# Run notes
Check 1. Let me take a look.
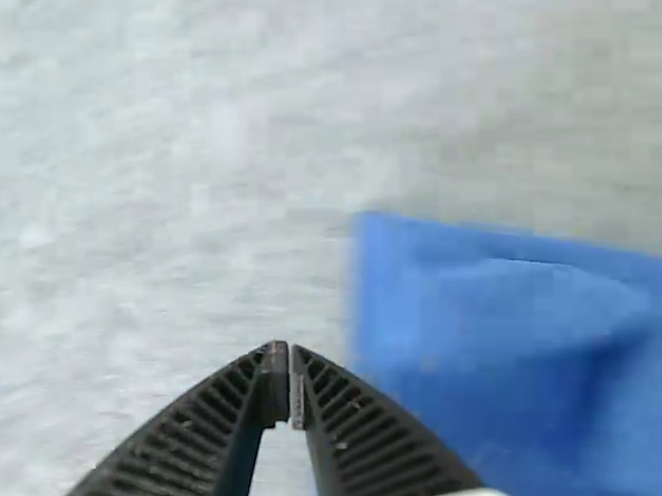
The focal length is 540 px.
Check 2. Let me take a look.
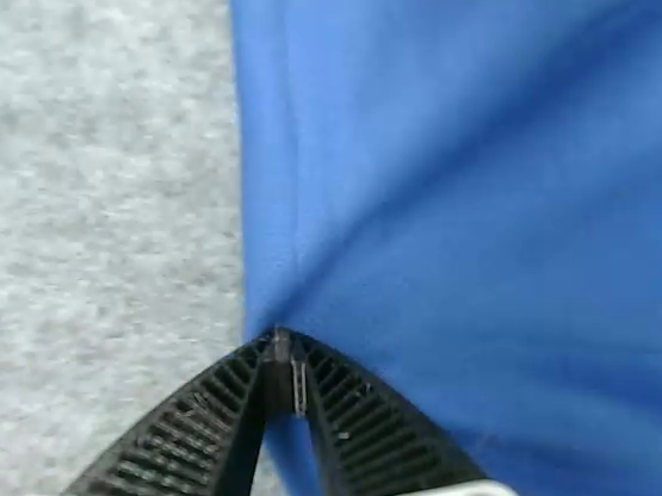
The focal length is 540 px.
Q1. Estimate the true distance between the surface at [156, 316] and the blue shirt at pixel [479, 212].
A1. 7.7 centimeters.

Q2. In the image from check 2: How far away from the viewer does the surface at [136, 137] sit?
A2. 12.0 centimeters.

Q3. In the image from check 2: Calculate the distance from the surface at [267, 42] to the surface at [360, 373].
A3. 7.3 centimeters.

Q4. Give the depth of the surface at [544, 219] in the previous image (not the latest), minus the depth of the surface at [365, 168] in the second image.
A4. 7.5 centimeters.

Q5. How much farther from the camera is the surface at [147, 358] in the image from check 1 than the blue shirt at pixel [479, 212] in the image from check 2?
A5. 7.7 centimeters.

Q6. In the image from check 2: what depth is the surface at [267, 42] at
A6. 11.8 centimeters.

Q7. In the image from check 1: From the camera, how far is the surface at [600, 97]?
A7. 18.7 centimeters.

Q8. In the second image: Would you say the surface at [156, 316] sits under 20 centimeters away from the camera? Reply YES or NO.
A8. YES.

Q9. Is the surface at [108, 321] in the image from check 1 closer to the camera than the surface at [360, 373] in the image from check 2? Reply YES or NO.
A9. NO.

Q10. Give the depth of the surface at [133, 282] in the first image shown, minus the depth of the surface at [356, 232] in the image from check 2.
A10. 7.3 centimeters.

